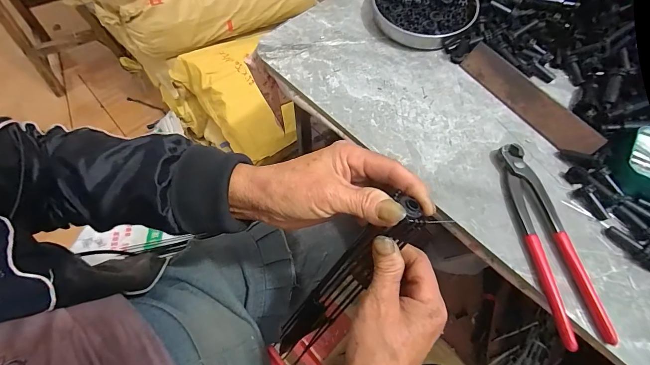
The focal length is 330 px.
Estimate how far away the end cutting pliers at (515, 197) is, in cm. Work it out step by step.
Edge pixels: (509, 143), (606, 343)
Physical size across the line of sight: about 22.1 cm
Size in pixels = sqrt((606 - 509)^2 + (343 - 143)^2) = 222 px
Depth = focal length * physical size / size in pixels = 330 * 22.1 / 222 = 32.9 cm
